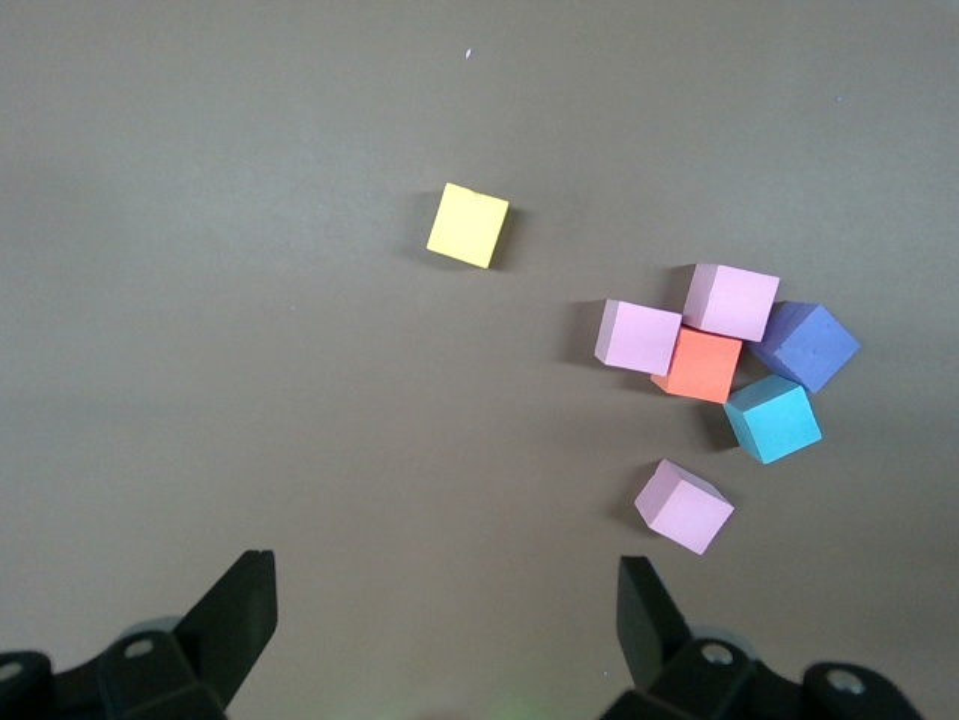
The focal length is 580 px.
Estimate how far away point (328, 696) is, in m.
0.69
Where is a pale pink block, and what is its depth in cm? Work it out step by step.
Location: (637, 336)
Edge pixels: (599, 330), (675, 346)
Span in pixels = sqrt((675 - 599)^2 + (346 - 330)^2) = 78 px
True span ≈ 7.3 cm
Depth = focal length * true span / span in pixels = 580 * 7.3 / 78 = 54.3 cm
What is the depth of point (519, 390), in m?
0.61
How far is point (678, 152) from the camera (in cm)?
56.9
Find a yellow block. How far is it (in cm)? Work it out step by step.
Location: (468, 224)
Edge pixels: (457, 258), (478, 192)
Span in pixels = sqrt((478 - 457)^2 + (258 - 192)^2) = 69 px
True span ≈ 6.2 cm
Depth = focal length * true span / span in pixels = 580 * 6.2 / 69 = 52.1 cm
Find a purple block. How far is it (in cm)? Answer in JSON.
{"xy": [806, 345], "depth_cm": 54.2}
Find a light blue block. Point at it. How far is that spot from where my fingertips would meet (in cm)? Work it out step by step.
Where the fingertips would meet: pixel (447, 586), depth ≈ 16.4 cm
Light blue block: pixel (770, 416), depth ≈ 55.6 cm
Ahead = object depth - fingertip depth = 55.6 - 16.4 = 39.2 cm
Right of the fingertips ≈ 28.6 cm
Down from the fingertips ≈ -1.5 cm
Total distance = sqrt(ahead^2 + right^2 + down^2) = sqrt(39.2^2 + 28.6^2 + (-1.5)^2) = 48.5 cm
